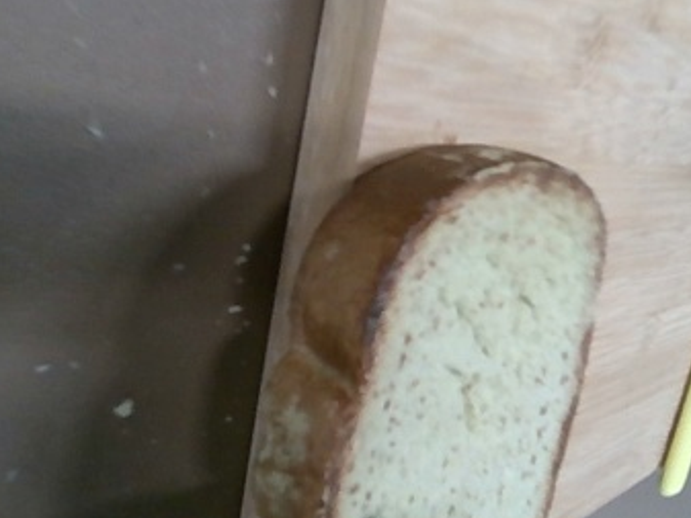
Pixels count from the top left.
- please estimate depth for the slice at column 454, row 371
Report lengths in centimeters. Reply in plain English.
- Seen from the camera, the slice at column 454, row 371 lies at a depth of 16.6cm.
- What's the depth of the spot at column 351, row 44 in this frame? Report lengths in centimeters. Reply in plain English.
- In camera coordinates, the spot at column 351, row 44 has a depth of 15.3cm.
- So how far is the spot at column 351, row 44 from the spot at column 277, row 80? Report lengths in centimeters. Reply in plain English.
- The spot at column 277, row 80 lies at a distance from the spot at column 351, row 44 of about 1.6cm.
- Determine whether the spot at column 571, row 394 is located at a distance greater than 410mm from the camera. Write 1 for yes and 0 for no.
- 0
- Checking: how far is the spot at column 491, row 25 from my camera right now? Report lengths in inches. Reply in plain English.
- The distance from the camera to the spot at column 491, row 25 is 6.8in.
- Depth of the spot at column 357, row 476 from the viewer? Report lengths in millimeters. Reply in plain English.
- The spot at column 357, row 476 lies at roughly 150mm from the camera.
